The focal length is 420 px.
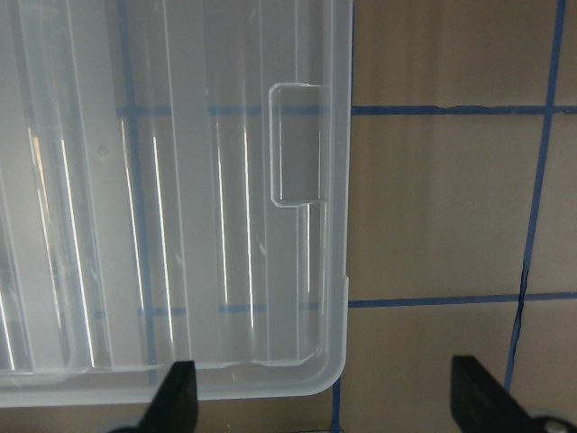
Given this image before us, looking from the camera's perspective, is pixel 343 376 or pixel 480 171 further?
pixel 343 376

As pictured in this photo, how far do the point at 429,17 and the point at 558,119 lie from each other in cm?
19.9

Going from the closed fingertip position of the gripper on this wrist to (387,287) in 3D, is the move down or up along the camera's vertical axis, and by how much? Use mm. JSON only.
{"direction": "down", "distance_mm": 34}

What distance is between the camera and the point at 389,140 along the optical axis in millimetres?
483

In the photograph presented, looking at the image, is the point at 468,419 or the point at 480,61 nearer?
the point at 468,419

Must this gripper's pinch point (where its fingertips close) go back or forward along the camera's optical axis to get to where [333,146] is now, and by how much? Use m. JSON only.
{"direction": "forward", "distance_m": 0.129}

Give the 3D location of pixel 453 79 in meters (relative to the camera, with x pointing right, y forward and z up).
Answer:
(0.180, 0.471, 0.151)

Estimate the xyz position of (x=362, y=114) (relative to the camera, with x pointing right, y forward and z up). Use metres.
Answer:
(0.078, 0.473, 0.113)

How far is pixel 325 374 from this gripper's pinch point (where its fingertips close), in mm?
197

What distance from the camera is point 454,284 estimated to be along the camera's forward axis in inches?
21.13

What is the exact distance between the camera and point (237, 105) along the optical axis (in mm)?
449

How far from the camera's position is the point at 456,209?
0.511m

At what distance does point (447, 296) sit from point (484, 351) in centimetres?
10.3

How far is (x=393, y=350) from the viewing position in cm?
55.4

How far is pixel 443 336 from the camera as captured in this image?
21.86 inches

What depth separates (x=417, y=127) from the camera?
1.581 feet

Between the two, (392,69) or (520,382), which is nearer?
(392,69)

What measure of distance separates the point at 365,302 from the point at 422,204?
0.471 ft

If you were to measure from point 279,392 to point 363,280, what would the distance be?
0.684ft

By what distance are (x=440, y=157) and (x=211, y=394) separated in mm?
357

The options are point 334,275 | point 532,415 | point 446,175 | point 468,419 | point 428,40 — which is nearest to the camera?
point 468,419

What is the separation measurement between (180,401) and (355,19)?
1.411 ft

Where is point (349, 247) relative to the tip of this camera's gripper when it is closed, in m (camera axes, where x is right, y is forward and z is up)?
(0.057, 0.354, 0.018)

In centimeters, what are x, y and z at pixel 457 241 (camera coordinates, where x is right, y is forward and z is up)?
(20.5, 52.2, -3.5)

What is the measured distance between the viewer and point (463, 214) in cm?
51.3

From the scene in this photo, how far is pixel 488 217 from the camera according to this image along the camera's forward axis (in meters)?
0.517

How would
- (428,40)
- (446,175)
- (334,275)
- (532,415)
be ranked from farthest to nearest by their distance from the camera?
(532,415), (446,175), (428,40), (334,275)
